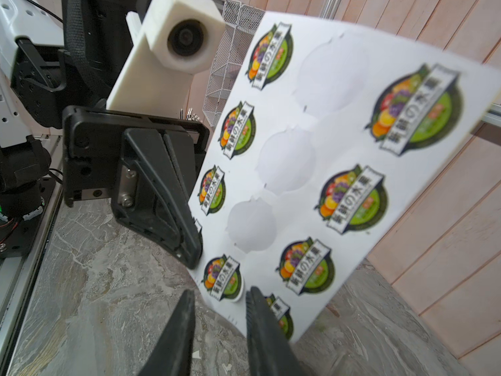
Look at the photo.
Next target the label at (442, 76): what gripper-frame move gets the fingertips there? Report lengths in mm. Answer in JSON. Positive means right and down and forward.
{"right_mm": 56, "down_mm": -83, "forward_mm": -1}
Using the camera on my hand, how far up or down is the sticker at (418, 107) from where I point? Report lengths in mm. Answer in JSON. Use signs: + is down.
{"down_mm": -76}
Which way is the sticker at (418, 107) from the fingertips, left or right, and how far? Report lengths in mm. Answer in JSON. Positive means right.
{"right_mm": 53}
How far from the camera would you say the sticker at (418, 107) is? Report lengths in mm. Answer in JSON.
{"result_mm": 60}
